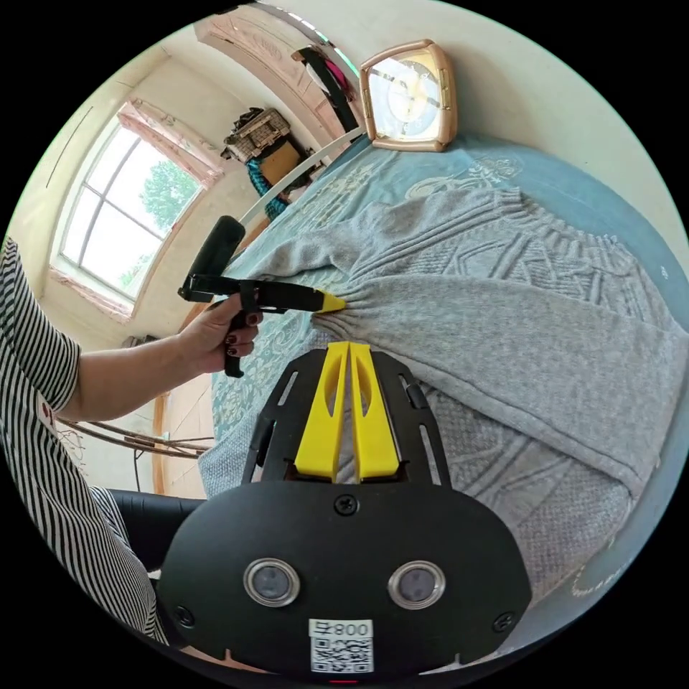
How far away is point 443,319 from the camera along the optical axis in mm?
269

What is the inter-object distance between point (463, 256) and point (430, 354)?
7.09 inches

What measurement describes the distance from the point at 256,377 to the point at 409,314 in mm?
385

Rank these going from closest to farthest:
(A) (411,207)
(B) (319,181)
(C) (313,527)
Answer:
(C) (313,527)
(A) (411,207)
(B) (319,181)

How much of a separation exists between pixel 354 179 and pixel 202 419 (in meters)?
2.759

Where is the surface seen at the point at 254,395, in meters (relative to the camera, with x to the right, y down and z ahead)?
(-0.225, 0.110, 0.444)

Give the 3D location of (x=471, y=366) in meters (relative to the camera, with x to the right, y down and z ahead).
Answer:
(0.157, 0.021, 0.229)

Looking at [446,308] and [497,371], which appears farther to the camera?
[446,308]

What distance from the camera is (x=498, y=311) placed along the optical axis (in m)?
0.226

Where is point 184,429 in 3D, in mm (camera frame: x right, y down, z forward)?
(-2479, 1203, 2296)

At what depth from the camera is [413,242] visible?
1.124 ft

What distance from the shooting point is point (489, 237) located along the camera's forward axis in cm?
26.7

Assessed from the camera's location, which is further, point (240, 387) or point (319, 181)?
point (319, 181)

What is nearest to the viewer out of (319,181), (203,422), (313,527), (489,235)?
(313,527)

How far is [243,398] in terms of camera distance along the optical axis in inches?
18.36

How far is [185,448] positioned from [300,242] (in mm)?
1890

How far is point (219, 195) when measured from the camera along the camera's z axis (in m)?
2.374

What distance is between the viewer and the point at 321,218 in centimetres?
61.2

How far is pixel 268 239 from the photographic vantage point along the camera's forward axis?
806 mm

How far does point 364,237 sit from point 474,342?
13.41 inches

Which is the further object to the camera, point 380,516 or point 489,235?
point 489,235

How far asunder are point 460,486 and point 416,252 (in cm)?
37.3

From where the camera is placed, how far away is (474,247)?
0.277 metres
